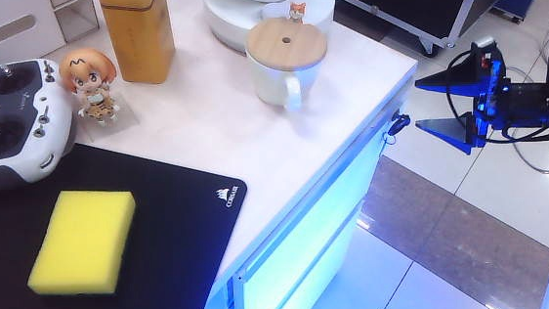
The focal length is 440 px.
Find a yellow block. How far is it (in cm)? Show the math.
Position in the image: (83, 242)
Endpoints: (69, 294), (94, 191)
Apparent span = sqrt((94 - 69)**2 + (294 - 191)**2) = 106 px
Real span ~ 10.3 cm
Depth = focal length * real span / apparent span = 440 * 10.3 / 106 = 42.8 cm
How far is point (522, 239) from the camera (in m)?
1.38
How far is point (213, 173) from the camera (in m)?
0.52
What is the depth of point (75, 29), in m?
0.65
